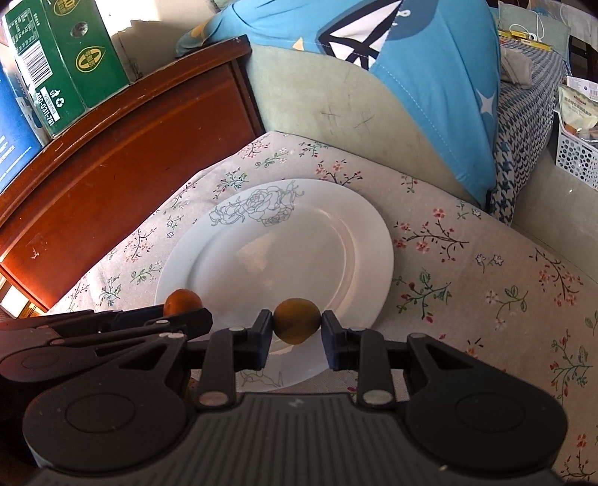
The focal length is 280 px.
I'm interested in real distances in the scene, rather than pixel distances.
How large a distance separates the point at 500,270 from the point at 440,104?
131 mm

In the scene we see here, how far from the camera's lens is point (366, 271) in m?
0.189

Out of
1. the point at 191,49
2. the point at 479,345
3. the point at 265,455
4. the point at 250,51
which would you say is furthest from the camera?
the point at 191,49

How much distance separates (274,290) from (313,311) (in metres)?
0.079

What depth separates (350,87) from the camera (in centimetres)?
22.9

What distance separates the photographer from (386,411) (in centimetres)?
5.3

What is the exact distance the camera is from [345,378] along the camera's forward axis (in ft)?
0.516

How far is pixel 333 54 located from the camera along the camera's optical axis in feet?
0.680

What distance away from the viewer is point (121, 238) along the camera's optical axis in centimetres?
33.6

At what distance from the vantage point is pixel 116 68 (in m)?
0.207

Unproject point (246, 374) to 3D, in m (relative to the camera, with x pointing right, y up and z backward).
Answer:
(-0.031, -0.078, -0.163)

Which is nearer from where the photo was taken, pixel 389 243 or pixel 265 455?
pixel 265 455

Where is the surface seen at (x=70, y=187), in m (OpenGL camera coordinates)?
(-0.277, 0.079, -0.255)

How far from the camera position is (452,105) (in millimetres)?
162

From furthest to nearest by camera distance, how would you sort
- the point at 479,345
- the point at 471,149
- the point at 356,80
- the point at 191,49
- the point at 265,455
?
1. the point at 191,49
2. the point at 356,80
3. the point at 471,149
4. the point at 479,345
5. the point at 265,455

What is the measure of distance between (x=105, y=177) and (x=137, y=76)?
16.33 inches

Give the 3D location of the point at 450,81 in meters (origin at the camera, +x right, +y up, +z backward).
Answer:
(0.112, 0.122, -0.150)

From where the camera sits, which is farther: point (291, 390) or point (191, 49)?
point (191, 49)

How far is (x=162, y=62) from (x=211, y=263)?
610 millimetres

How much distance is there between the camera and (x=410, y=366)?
7.9 cm

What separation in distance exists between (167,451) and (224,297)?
0.607 ft

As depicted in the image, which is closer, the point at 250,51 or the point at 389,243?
the point at 389,243

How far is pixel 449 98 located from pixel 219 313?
24.2 centimetres
